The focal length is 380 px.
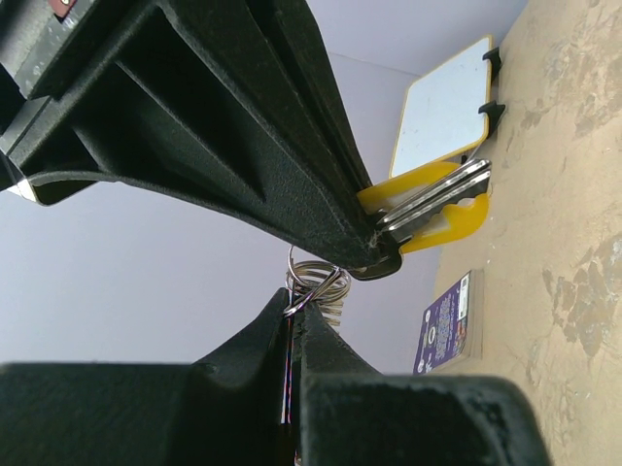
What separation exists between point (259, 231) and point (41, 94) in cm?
69.2

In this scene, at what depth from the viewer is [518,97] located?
59.2 centimetres

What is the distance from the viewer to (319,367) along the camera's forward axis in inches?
3.11

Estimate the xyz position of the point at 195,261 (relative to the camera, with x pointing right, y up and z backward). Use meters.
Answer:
(-0.237, -0.050, -0.747)

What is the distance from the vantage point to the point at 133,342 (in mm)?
693

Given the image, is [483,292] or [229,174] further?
[483,292]

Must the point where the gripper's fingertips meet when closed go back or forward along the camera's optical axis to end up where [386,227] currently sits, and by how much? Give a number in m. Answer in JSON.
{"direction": "back", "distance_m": 0.049}

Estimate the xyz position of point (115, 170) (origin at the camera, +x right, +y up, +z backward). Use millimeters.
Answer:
(-59, 19, -109)

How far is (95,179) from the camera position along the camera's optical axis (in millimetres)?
116

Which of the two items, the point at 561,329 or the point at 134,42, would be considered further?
the point at 561,329

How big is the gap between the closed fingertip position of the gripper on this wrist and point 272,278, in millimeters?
614

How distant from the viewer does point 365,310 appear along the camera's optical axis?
2.468ft

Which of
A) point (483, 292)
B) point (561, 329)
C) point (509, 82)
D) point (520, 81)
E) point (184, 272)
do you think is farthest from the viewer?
point (184, 272)

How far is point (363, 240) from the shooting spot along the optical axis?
3.96 inches

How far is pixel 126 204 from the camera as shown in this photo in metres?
0.770

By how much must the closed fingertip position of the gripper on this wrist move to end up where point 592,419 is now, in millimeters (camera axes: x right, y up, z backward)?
(222, -118, -142)

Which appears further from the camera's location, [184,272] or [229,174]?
[184,272]

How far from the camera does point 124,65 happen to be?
3.33 inches

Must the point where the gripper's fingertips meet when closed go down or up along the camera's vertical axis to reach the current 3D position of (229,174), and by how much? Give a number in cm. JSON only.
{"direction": "up", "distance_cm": 4.2}

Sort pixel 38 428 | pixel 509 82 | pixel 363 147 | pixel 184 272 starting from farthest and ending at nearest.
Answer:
pixel 363 147
pixel 184 272
pixel 509 82
pixel 38 428

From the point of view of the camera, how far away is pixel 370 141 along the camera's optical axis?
88.4 cm

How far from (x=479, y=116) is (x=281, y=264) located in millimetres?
456

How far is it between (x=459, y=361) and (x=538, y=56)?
464 mm

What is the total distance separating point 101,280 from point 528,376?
0.716 metres

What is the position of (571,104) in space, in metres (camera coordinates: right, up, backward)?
(0.299, 0.154, -0.436)

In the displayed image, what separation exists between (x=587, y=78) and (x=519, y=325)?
28.9 cm

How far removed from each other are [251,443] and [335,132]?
0.070 meters
